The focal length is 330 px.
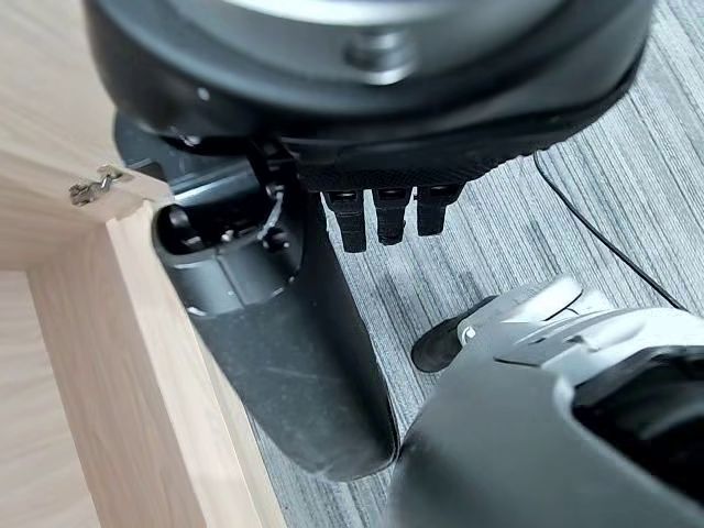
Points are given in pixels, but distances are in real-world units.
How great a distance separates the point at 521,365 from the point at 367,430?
76 mm

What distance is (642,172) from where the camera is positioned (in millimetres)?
513

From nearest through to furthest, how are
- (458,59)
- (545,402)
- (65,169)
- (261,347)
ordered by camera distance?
(458,59) → (261,347) → (545,402) → (65,169)

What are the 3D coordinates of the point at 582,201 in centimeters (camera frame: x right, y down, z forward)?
(36.8, -11.7, 53.1)

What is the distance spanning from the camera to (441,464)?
0.336 feet

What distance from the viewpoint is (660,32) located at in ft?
1.691

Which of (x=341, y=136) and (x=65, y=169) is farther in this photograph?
(x=65, y=169)

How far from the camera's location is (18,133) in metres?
0.383

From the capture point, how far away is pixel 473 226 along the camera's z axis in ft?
1.856

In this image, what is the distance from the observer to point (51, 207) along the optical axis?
492 mm

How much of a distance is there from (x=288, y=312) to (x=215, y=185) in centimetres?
2.7

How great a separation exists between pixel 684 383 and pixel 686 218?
0.593 m

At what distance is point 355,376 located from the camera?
8.0 cm

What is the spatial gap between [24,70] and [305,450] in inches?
19.16

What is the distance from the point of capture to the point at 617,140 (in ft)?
1.717

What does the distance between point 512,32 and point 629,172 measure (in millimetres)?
642

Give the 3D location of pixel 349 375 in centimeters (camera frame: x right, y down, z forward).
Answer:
(0.0, 2.4, 7.8)

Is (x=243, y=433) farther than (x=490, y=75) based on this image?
Yes

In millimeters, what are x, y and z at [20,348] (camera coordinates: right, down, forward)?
(-560, 123, 561)

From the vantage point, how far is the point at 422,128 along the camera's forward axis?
52 millimetres

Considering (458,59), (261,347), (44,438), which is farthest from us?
(44,438)

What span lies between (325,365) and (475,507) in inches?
2.13

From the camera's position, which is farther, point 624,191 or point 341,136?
point 624,191
